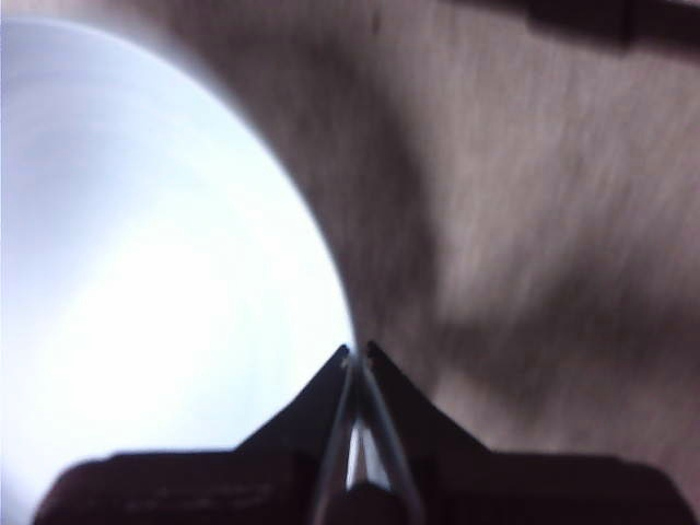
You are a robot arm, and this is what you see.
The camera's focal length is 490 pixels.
1. I want to know how far the spot at (36, 325) is from the camera.
The camera is 0.185 m from the spot at (36, 325).
2. Tell me if the spot at (610, 195) is farther away than the spot at (360, 283).
no
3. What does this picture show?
A dark two-fingered gripper is at the rim of a pale, round, plate-like object above a brownish surface.
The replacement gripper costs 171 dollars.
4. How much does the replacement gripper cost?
171 dollars
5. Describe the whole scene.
A bright, pale round object that looks like a plate or shallow dish fills much of the left side, with the tips of a dark gripper at its rim. Behind it is a blurry brownish-grey surface with soft shadows. Part of a dark object shows along the top right edge.
6. What's the depth of the point seen at (142, 252) in this frame?
About 0.174 m from the camera.
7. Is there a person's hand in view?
No, there is no hand in view.
